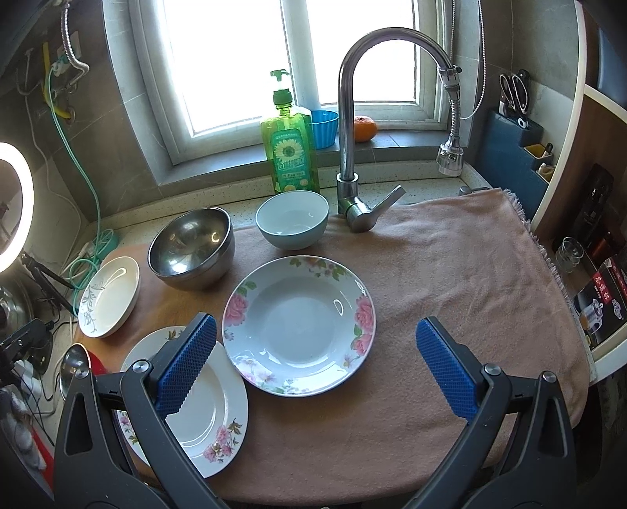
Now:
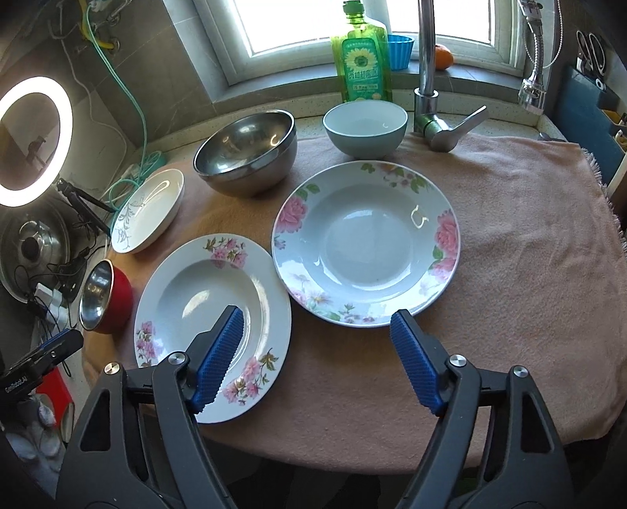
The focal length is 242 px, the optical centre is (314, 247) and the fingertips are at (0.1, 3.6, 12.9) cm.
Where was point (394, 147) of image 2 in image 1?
[319, 235]
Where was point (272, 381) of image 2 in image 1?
[240, 443]
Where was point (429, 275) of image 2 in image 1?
[351, 350]
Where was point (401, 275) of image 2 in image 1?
[330, 352]
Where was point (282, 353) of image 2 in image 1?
[245, 421]
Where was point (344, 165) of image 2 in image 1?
[275, 261]
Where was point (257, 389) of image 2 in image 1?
[230, 449]
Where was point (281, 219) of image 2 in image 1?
[227, 315]
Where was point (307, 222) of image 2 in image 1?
[249, 315]
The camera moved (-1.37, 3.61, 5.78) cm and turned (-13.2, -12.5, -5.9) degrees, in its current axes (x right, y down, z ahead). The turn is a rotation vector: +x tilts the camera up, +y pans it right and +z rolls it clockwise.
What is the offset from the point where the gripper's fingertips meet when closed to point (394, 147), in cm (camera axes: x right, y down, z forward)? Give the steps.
In image 1: (319, 235)
Lens distortion: too large to triangulate
Depth ≈ 26.8 cm
Right of the camera ≈ 9.8 cm
Down from the camera ≈ -12.4 cm
Offset = (right, down, depth) - fingertips = (9.8, -12.4, 26.8) - (0.1, 3.6, 12.9) = (9.7, -16.0, 13.9) cm
Between the fingers? no
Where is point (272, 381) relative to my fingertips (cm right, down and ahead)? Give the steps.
In image 1: (240, 443)
Lens distortion: too large to triangulate
Depth ≈ 16.9 cm
Right of the camera ≈ -3.4 cm
Down from the camera ≈ 10.7 cm
Offset = (right, down, depth) - fingertips = (-3.4, 10.7, 16.9) - (0.1, 3.6, 12.9) = (-3.5, 7.1, 4.0) cm
Between the fingers? no
